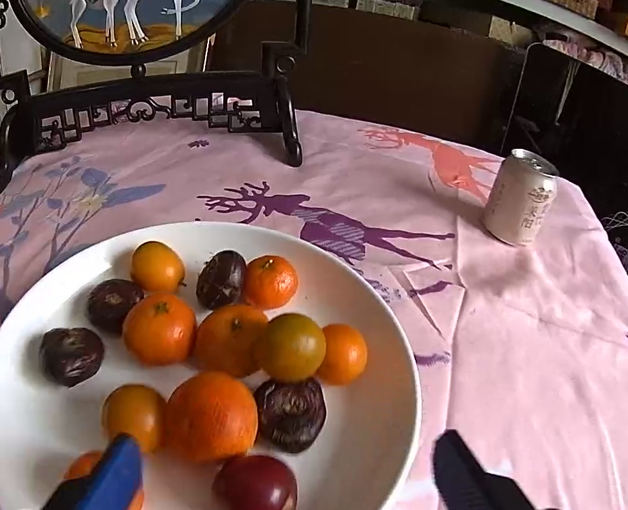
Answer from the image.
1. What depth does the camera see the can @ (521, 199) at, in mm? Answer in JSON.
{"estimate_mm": 376}
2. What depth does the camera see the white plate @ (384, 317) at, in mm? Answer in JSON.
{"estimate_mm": 254}
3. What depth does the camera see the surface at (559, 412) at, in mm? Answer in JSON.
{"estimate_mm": 242}
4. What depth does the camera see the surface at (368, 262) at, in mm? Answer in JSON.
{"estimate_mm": 335}
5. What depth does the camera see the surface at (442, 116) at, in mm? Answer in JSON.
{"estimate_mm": 1056}
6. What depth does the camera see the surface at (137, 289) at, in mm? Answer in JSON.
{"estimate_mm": 259}
